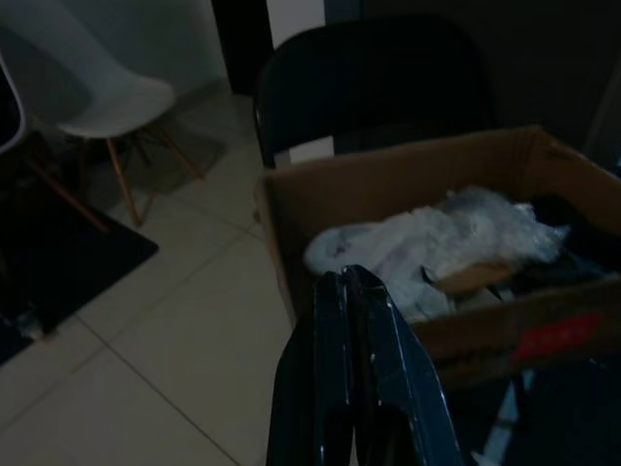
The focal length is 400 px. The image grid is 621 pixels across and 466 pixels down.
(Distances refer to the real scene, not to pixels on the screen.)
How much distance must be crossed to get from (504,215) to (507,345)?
0.570 feet

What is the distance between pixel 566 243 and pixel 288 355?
606 mm

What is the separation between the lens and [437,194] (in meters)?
0.674

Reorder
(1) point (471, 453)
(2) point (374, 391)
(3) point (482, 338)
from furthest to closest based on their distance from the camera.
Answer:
(1) point (471, 453) → (3) point (482, 338) → (2) point (374, 391)

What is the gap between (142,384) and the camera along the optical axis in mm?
919

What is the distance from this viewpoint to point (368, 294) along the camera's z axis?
0.085 meters

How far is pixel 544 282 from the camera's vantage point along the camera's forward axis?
501 mm

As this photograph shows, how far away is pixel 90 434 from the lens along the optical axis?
2.779 feet

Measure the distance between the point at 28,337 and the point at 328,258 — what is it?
0.945 meters

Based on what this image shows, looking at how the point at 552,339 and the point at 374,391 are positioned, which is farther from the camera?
the point at 552,339

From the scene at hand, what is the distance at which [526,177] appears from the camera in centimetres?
68.0

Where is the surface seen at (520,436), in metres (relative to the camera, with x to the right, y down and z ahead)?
(0.421, 0.408, 0.804)

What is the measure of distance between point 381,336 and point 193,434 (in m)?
0.899

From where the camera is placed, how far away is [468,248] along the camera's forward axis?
0.549 meters

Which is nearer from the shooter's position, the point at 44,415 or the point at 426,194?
the point at 426,194

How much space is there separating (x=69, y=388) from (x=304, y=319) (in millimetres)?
1057

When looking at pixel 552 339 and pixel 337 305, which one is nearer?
pixel 337 305

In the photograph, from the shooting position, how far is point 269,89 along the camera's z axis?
624 millimetres

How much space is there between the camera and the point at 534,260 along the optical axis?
1.639 feet

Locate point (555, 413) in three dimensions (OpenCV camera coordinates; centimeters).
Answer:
(50.6, 37.2, 83.0)

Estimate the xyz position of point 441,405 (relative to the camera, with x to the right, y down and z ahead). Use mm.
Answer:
(21, 28, 65)

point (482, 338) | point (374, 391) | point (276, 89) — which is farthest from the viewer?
point (276, 89)

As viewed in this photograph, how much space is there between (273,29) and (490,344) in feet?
2.457
